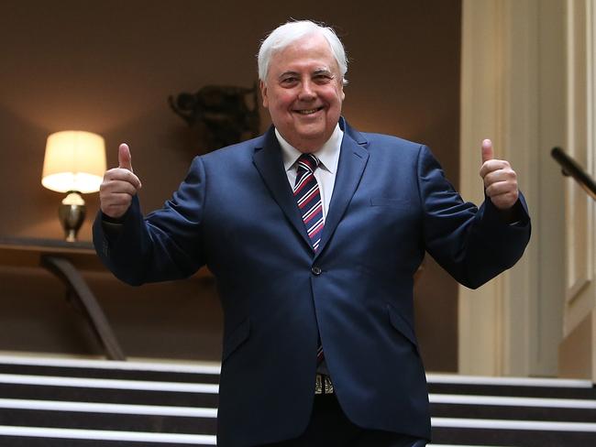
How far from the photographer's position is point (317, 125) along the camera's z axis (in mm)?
4681

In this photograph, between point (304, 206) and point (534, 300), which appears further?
point (534, 300)

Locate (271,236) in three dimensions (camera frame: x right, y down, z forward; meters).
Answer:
(-0.05, 0.02, 4.53)

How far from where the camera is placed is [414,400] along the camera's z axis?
4.34 m

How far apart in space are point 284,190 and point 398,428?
2.02 ft

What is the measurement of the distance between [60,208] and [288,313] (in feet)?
26.3

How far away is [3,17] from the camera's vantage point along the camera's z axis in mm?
13171

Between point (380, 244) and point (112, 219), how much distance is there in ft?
1.64

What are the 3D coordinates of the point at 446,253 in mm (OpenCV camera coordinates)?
(281, 56, 4583)

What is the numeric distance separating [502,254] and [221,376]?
58cm

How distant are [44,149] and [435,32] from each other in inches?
94.1

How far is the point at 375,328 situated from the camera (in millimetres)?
4364

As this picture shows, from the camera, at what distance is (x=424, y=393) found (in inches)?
174

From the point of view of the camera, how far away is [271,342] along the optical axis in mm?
4364

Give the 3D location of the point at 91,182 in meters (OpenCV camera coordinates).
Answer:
(-1.06, -0.21, 12.39)

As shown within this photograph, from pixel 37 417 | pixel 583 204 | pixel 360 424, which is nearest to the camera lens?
pixel 360 424

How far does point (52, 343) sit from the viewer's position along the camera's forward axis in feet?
40.9

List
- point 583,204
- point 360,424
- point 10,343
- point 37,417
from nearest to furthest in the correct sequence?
point 360,424 < point 37,417 < point 583,204 < point 10,343

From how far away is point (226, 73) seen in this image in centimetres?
1339

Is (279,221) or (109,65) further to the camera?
(109,65)

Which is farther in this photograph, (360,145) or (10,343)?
(10,343)

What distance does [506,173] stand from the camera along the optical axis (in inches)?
169

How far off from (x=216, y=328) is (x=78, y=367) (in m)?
3.63
